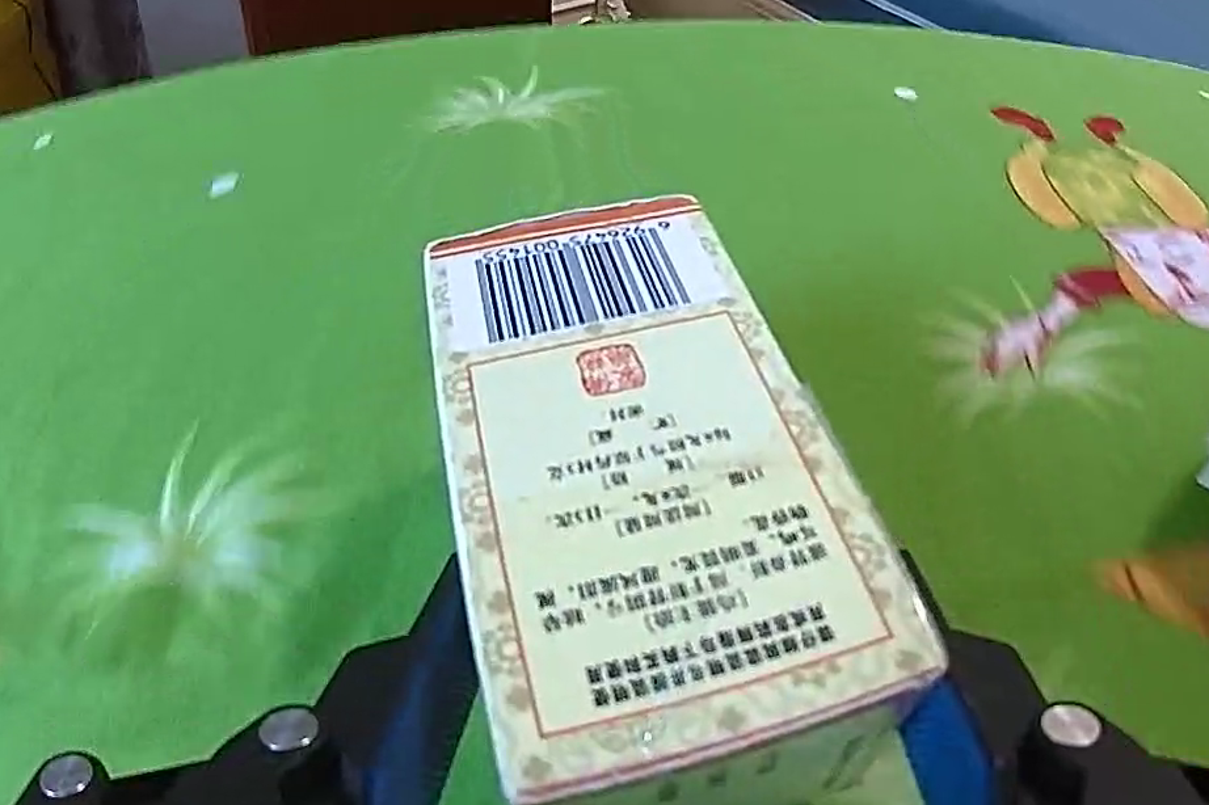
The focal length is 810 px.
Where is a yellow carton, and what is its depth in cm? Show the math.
Location: (647, 508)
Edge pixels: (458, 564), (855, 474)
Apparent size = √((855 − 458)² + (564 − 474)²) = 407 px
Real size ≈ 5.0 cm
Distance = focal length × real size / apparent size = 810 × 5.0 / 407 = 10.0 cm
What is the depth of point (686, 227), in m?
0.14
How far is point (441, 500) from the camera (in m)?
0.16
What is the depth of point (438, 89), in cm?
29.5
